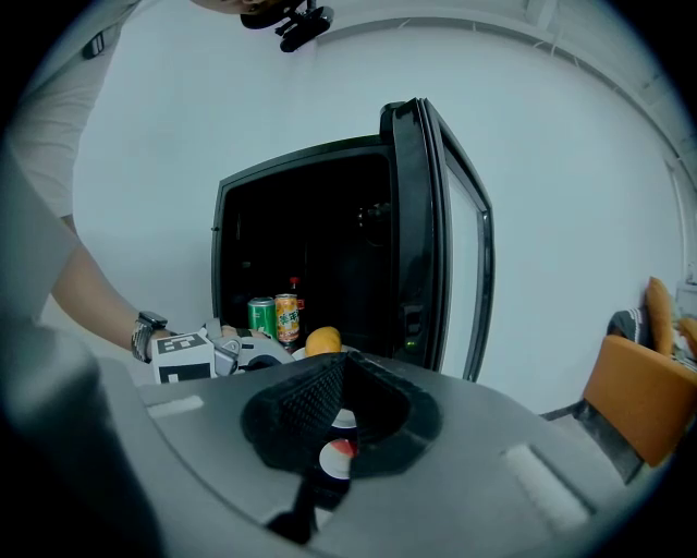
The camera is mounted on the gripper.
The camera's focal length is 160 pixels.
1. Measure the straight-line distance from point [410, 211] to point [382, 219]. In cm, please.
Just about 8.0 centimeters.
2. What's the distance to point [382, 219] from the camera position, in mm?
Depth: 217 millimeters.
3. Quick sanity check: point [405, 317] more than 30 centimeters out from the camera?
nope
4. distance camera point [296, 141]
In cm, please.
It's roughly 64.5 centimeters from the lens.
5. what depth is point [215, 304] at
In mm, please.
Close to 281 millimeters.
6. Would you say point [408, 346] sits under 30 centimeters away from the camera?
yep
